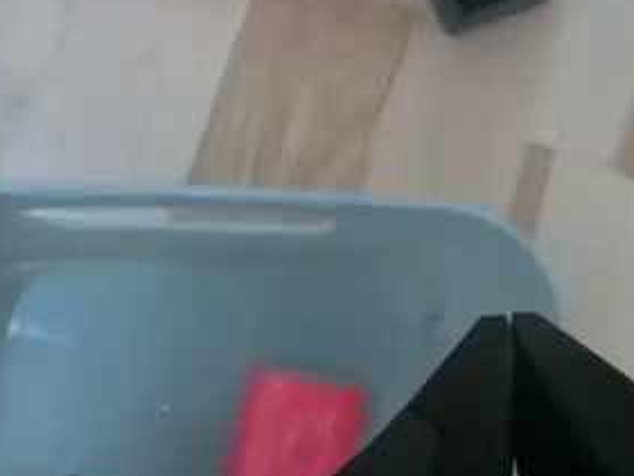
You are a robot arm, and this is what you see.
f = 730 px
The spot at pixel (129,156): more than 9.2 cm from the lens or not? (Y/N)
Y.

